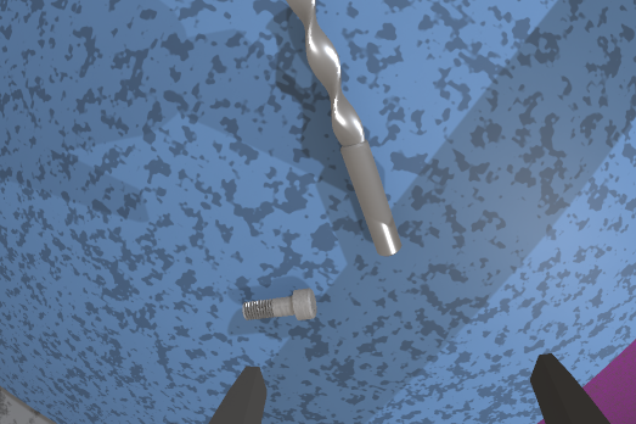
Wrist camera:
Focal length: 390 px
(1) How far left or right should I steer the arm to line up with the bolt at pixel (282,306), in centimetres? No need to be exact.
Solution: 5 centimetres left
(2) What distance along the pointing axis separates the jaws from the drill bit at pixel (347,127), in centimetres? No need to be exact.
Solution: approx. 7 centimetres
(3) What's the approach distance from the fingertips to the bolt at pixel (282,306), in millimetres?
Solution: approx. 60 millimetres
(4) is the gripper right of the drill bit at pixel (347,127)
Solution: yes
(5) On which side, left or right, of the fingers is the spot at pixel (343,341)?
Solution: left
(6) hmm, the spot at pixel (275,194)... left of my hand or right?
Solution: left
